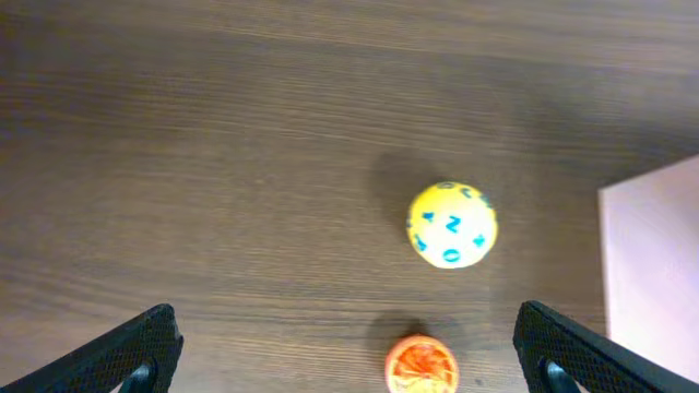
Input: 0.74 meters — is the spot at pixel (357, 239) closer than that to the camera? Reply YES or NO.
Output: YES.
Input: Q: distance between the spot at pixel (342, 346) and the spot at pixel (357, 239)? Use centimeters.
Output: 8.8 centimeters.
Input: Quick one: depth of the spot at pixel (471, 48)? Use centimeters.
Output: 35.5 centimeters.
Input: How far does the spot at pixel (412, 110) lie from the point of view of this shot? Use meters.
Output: 0.337 meters.
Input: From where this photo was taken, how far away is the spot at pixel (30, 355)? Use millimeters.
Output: 277 millimeters.
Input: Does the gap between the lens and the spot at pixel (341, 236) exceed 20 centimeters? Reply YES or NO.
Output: YES.
